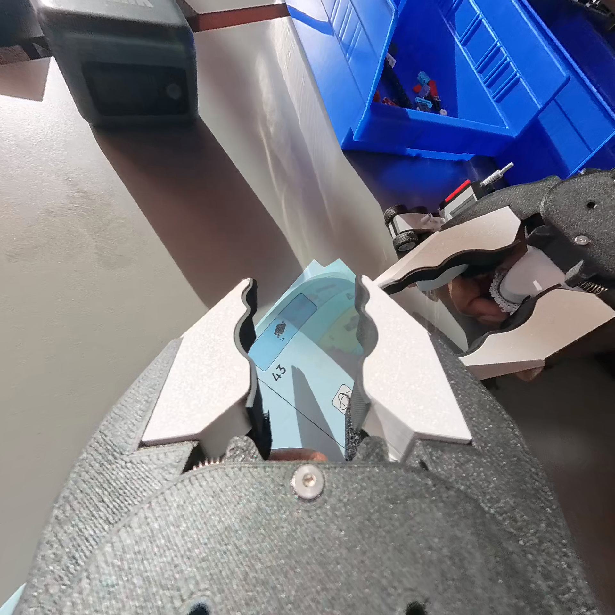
Input: Where along the depth axis is point (235, 356), counting from the camera? Reply in plain English.
Output: The range from the camera to point (235, 356) is 8.4 centimeters.
Input: Where along the depth axis is point (77, 415), counting from the camera? Reply in plain English.
Output: The range from the camera to point (77, 415) is 12.4 centimeters.
Input: Where along the depth axis is point (594, 165), counting from the camera? Reply in plain English.
Output: The range from the camera to point (594, 165) is 40.0 centimeters.
Input: Where along the depth axis is point (132, 460), counting from the camera? Reply in plain English.
Output: The range from the camera to point (132, 460) is 5.8 centimeters.
Input: Where along the depth axis is point (63, 26), counting from the camera? Reply in plain English.
Output: The range from the camera to point (63, 26) is 12.9 centimeters.
Input: Where along the depth axis is point (441, 440), counting from the camera? Reply in plain English.
Output: The range from the camera to point (441, 440) is 6.1 centimeters.
Input: please estimate depth for point (337, 24)
Reply in plain English.
Output: The z-distance from the camera to point (337, 24) is 22.5 centimeters.
